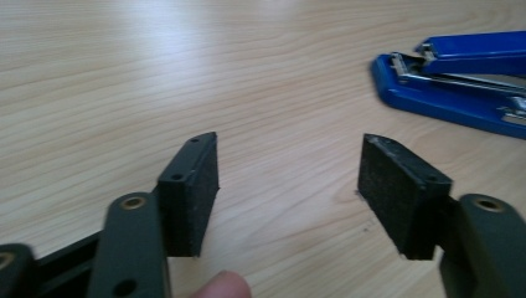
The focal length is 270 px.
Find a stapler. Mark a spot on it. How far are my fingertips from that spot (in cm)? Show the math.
Where the fingertips would meet: at (287, 153), depth: about 11.2 cm
Stapler: at (457, 85), depth: about 18.2 cm
Forward = object depth - fingertip depth = 18.2 - 11.2 = 7.0 cm
Right of the fingertips: about 12.3 cm
Down from the fingertips: about -4.6 cm
Distance = sqrt(forward^2 + right^2 + down^2) = sqrt(7.0^2 + 12.3^2 + (-4.6)^2) = 14.9 cm
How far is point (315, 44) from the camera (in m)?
0.212
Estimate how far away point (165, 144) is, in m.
0.130
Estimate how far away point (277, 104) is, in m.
0.162
